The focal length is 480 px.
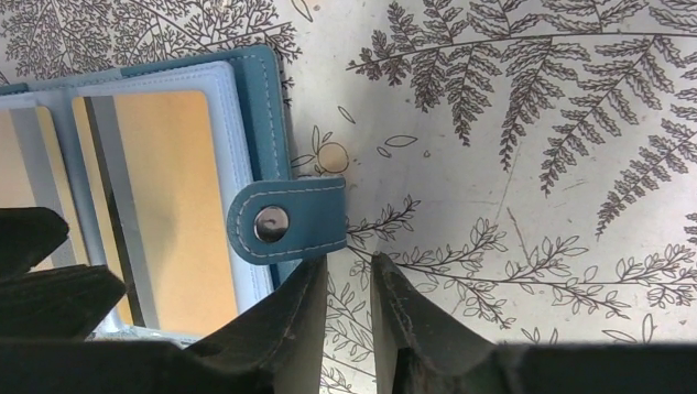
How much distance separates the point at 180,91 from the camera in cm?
14.4

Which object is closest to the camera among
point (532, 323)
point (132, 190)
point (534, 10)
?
point (534, 10)

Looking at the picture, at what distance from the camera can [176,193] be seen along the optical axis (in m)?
0.155

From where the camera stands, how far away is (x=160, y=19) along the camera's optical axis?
15.4 centimetres

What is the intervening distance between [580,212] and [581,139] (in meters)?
0.020

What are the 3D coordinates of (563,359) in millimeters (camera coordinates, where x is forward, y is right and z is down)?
(33, 15, 11)

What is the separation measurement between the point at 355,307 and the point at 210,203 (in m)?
0.058

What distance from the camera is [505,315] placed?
142 mm

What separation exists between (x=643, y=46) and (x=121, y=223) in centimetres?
16.5

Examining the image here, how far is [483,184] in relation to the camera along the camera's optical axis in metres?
0.135

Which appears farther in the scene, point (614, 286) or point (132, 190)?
point (132, 190)

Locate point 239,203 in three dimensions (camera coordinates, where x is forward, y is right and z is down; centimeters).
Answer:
(11.9, -2.7, 0.2)

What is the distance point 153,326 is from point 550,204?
0.471 feet

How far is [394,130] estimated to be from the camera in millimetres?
139

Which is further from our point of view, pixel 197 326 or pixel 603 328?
pixel 197 326

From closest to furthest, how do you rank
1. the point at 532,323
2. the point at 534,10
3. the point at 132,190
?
the point at 534,10 → the point at 532,323 → the point at 132,190

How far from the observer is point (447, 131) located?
0.439ft

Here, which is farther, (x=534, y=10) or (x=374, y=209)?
(x=374, y=209)

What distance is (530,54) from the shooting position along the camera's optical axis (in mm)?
122

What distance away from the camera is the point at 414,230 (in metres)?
0.145

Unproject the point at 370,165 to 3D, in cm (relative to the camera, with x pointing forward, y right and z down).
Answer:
(14.4, 0.7, -0.9)

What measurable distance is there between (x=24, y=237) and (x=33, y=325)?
46 mm

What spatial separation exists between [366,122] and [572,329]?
0.085m
